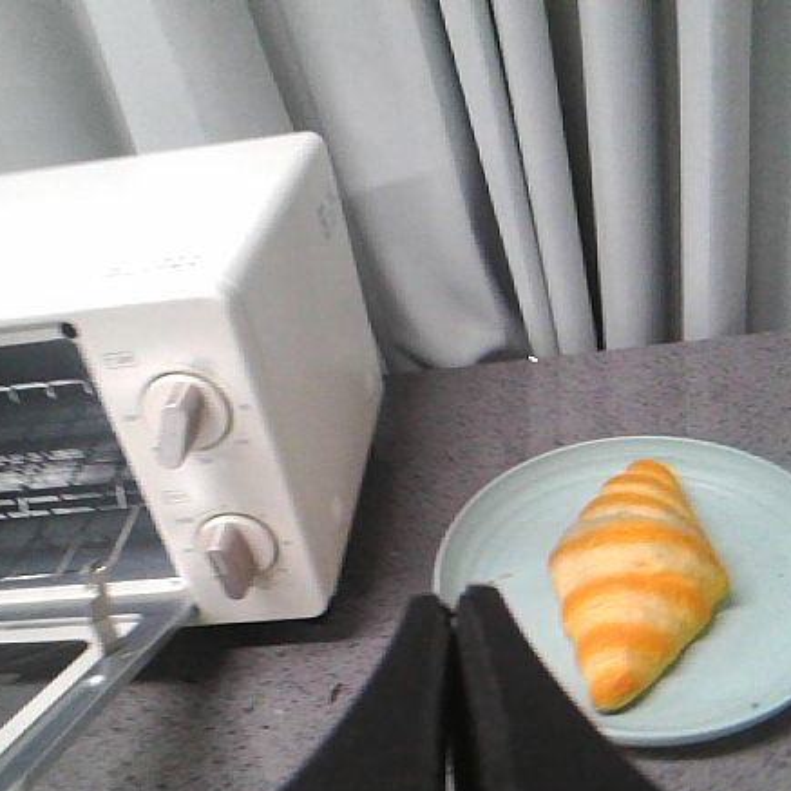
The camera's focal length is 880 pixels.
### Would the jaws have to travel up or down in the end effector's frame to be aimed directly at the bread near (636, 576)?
down

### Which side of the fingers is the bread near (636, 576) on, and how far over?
right 8.3 centimeters

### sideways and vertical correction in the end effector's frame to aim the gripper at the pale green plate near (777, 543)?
right 16.6 centimeters; down 14.8 centimeters

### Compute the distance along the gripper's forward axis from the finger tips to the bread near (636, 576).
24.9 centimeters

